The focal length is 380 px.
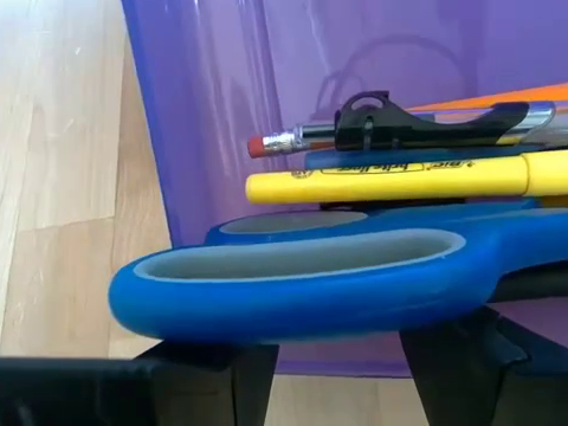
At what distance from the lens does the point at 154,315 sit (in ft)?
0.198

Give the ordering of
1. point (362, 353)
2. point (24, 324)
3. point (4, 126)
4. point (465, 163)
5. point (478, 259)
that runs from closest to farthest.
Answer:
point (478, 259), point (465, 163), point (362, 353), point (24, 324), point (4, 126)

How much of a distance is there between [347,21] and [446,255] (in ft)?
0.420

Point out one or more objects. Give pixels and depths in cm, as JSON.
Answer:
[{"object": "black pen", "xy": [428, 118], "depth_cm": 9.8}]

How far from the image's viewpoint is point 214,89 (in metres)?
0.161

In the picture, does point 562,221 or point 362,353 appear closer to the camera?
point 562,221

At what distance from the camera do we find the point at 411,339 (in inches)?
3.43

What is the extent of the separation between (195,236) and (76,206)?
5.5 cm

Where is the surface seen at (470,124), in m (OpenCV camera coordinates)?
(0.047, -0.022, 0.095)

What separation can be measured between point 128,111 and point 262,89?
0.198 feet

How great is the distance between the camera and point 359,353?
0.119 metres

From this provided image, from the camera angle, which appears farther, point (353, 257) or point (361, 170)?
point (361, 170)

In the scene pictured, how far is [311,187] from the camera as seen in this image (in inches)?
3.87

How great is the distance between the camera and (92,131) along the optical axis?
0.553ft

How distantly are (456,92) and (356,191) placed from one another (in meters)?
0.074

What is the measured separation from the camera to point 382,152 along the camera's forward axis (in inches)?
3.98

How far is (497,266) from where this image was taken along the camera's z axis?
0.204ft

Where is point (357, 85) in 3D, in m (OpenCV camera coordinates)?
(0.029, -0.049, 0.148)
